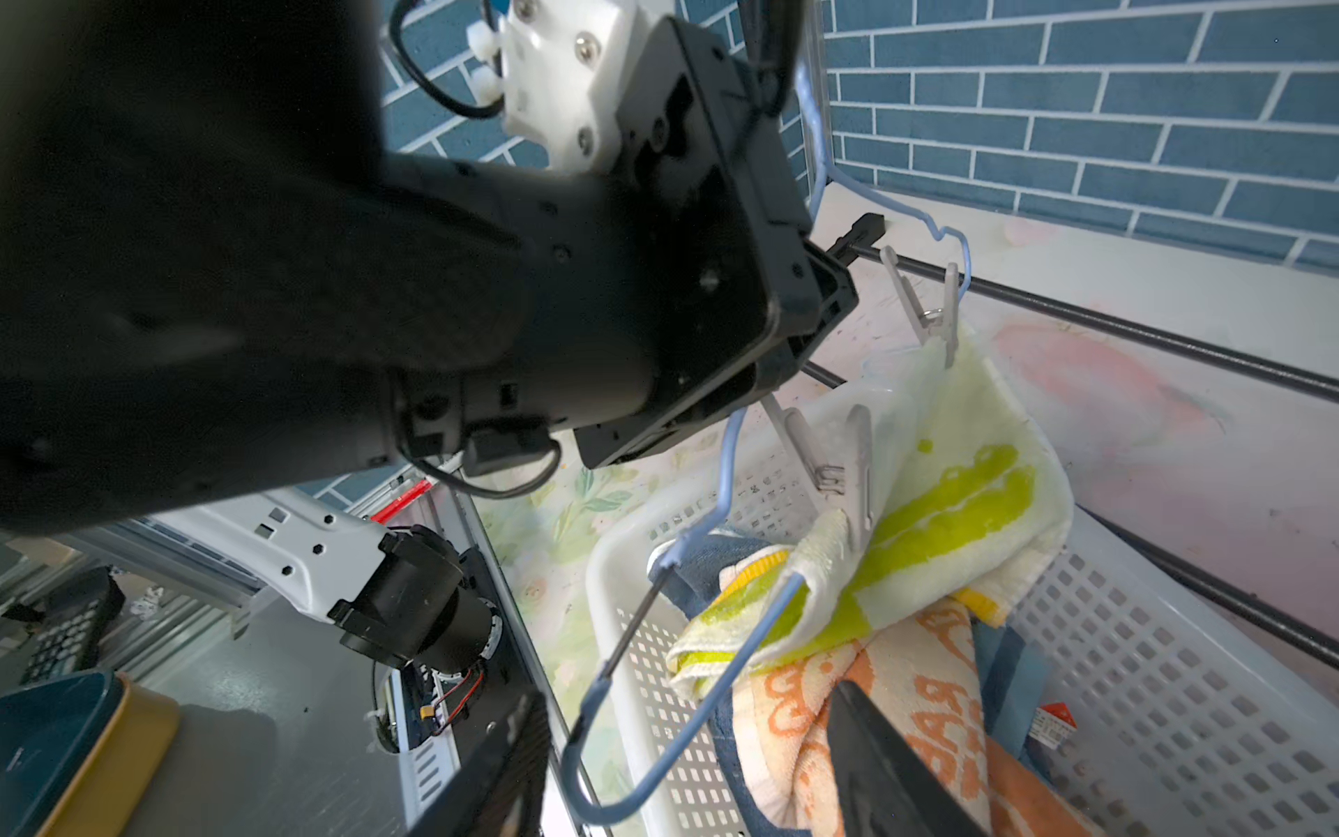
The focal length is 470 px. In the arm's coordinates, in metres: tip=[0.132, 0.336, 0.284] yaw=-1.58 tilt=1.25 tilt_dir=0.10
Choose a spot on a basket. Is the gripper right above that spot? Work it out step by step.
Basket: pixel (1160, 651)
Going straight down, the gripper lands: below the picture
Error right in the picture ≈ 0.177 m
Error up in the picture ≈ 0.057 m
Picture right, in the arm's axes = (cos(yaw), sin(yaw)) = (cos(-1.58), sin(-1.58)) = (-0.009, -1.000)
Picture up, in the arm's axes = (-sin(yaw), cos(yaw)) = (1.000, -0.009)
Move = error right · picture right + error up · picture up = 0.177 · (-0.009, -1.000) + 0.057 · (1.000, -0.009) = (0.055, -0.178) m
Target = tip + move = (0.132, 0.336) + (0.055, -0.178) = (0.187, 0.158) m
Length of the move = √(0.055² + (-0.178)²) = 0.186 m
Lined up (within 0.02 m)? 0.186 ≥ 0.02, so no
